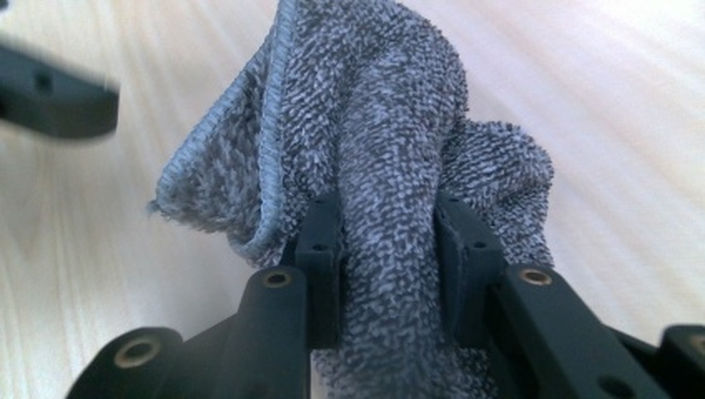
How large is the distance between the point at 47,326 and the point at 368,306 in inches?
6.20

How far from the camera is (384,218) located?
79 mm

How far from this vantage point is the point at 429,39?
0.097 m

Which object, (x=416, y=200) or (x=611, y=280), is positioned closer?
(x=416, y=200)

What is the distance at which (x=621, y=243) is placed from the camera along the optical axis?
0.442 ft

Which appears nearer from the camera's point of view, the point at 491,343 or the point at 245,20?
the point at 491,343

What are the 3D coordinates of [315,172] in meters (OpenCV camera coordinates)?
(-0.009, -0.007, 0.089)

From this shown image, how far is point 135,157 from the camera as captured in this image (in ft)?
0.603

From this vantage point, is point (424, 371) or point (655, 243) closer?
point (424, 371)

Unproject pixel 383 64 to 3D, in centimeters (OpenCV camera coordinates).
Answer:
(0.8, -3.5, 9.3)

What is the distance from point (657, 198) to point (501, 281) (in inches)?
4.61

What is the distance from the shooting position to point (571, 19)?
181mm

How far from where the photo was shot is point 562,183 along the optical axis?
14.7cm

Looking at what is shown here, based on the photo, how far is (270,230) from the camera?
0.286 feet

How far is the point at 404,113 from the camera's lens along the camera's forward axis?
0.287 ft

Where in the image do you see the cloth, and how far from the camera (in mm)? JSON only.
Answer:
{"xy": [378, 167], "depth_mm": 83}

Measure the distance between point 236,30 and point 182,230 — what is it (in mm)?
124

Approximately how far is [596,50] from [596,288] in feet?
0.378
